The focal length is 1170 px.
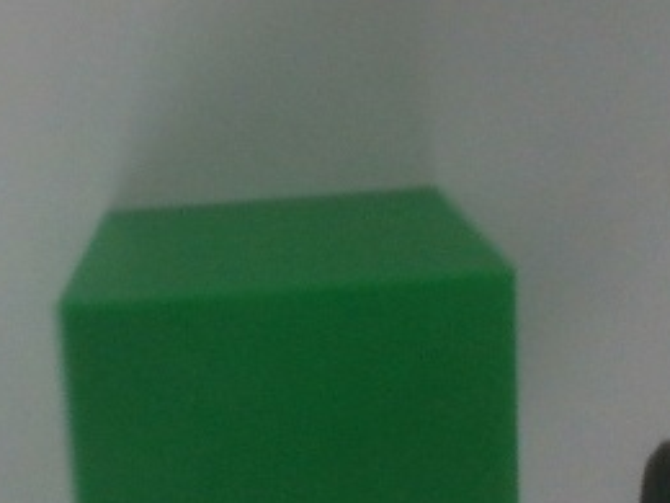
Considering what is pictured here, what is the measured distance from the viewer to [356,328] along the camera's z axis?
5.00 inches

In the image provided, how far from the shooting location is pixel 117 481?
12.6 cm

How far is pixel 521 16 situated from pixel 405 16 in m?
0.02

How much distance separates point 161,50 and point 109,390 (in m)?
0.05

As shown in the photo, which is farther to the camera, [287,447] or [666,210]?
[666,210]

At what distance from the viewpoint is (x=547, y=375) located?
17.4 cm

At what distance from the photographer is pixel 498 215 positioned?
167 millimetres

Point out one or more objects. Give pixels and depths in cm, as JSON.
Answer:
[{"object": "green cube", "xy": [295, 450], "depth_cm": 12.8}]

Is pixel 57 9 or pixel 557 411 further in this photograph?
pixel 557 411

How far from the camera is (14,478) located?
0.551 ft

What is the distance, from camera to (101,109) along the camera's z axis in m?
0.16

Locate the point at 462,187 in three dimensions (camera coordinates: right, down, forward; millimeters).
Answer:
(18, -9, 166)

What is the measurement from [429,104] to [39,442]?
0.07 meters

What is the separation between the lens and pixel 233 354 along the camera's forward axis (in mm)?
126

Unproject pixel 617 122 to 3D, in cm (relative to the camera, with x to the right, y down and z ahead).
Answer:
(3.9, -1.8, 16.7)

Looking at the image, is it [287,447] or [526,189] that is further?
[526,189]

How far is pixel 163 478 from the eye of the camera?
12.7 centimetres

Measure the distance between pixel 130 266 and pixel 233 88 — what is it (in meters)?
0.04
